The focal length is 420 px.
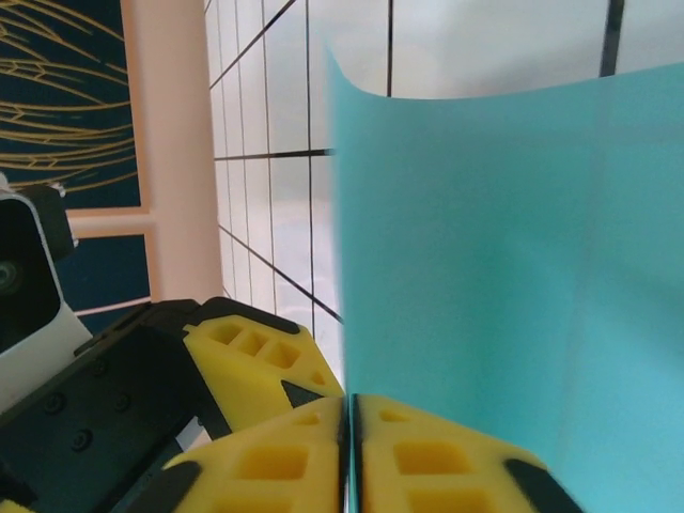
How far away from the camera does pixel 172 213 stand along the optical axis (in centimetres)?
66.3

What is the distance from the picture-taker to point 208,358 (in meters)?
0.139

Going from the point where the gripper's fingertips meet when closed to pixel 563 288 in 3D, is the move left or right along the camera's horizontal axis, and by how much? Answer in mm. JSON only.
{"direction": "right", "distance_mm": 59}

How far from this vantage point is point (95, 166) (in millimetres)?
616

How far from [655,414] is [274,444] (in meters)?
0.089

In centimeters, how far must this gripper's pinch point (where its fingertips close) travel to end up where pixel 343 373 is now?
17.6

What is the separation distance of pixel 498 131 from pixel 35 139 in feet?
2.204

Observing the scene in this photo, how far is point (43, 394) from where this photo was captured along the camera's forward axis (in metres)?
0.122

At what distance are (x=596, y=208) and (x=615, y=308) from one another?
2.5 cm

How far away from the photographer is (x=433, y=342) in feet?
0.572

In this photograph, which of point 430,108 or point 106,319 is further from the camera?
point 106,319

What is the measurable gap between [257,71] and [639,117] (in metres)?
0.343

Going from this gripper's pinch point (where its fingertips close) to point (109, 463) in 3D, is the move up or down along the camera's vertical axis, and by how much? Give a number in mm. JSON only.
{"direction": "down", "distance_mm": 33}

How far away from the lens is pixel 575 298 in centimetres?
11.3

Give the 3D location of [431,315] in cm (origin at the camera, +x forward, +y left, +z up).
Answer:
(17.4, -3.7, -2.3)

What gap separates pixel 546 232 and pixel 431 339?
0.073 m

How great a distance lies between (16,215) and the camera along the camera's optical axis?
111mm

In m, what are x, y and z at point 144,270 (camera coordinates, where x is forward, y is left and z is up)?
(0.668, 0.313, -0.016)

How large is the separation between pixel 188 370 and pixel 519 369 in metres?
0.111

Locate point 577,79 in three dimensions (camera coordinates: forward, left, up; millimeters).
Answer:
(106, -60, 46)

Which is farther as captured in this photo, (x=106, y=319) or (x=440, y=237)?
(x=106, y=319)

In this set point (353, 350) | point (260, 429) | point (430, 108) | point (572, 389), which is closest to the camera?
point (260, 429)

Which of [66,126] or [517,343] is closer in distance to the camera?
[517,343]

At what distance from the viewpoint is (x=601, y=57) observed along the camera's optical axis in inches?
3.94

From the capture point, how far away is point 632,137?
9.6cm

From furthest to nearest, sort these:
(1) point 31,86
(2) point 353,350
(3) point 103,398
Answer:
1. (1) point 31,86
2. (2) point 353,350
3. (3) point 103,398

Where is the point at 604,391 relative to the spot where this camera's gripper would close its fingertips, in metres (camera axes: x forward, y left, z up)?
(0.015, -0.066, 0.001)
